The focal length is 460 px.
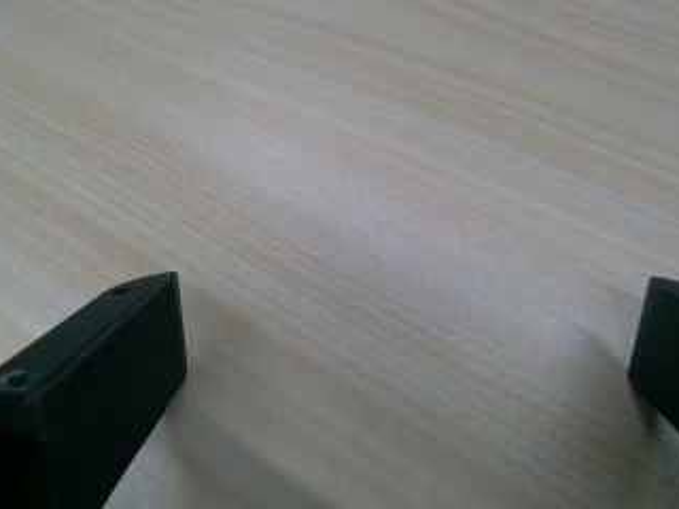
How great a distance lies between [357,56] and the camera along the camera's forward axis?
5.58 inches

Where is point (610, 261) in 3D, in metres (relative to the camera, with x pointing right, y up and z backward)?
(0.066, -0.002, -0.109)

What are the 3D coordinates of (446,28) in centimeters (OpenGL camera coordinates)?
(3.5, 7.3, -14.6)

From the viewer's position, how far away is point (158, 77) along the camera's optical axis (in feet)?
0.461

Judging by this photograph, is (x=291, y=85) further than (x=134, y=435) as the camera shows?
Yes

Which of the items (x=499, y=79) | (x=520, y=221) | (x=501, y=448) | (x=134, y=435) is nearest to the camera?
(x=134, y=435)

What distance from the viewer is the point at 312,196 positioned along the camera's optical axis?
120 millimetres

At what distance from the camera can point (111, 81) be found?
0.459 ft

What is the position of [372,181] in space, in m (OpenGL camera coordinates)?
(0.009, 0.019, -0.121)

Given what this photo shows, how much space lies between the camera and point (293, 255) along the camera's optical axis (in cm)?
11.3

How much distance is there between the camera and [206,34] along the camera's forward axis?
0.148 m

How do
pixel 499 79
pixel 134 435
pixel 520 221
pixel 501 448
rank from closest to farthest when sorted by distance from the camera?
pixel 134 435, pixel 501 448, pixel 520 221, pixel 499 79

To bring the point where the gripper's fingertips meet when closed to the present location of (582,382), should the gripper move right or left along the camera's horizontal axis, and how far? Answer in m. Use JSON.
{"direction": "right", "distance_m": 0.039}

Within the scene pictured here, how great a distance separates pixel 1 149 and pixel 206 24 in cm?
7.1

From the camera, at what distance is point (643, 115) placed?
5.06 inches

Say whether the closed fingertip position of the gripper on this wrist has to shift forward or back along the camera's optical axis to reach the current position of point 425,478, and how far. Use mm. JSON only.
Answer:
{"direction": "back", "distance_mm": 21}

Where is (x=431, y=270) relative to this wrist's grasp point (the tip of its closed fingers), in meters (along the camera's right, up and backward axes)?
(0.008, 0.003, 0.002)

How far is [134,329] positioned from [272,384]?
0.040m

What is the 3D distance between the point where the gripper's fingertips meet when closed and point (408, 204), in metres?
0.021

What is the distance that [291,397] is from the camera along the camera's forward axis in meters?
0.099

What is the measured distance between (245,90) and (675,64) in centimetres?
13.2

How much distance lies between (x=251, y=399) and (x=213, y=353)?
0.014 meters

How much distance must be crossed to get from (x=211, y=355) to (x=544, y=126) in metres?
0.107

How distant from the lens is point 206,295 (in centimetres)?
10.9

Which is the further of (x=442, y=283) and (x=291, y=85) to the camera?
(x=291, y=85)

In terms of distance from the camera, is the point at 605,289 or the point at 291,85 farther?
the point at 291,85
